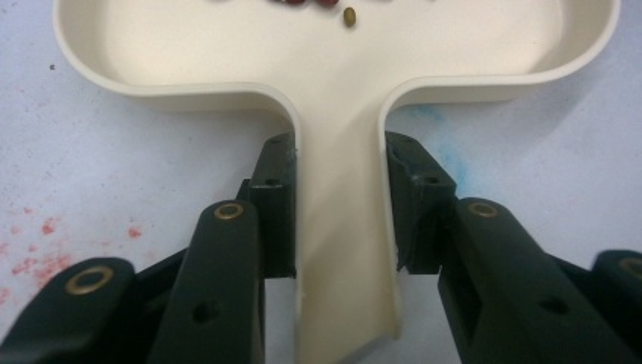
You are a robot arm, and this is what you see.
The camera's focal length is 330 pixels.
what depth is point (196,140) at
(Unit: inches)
4.7 in

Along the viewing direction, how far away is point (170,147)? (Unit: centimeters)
11.9 cm

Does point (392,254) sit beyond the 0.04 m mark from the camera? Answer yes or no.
yes

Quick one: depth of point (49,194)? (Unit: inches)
4.7 in

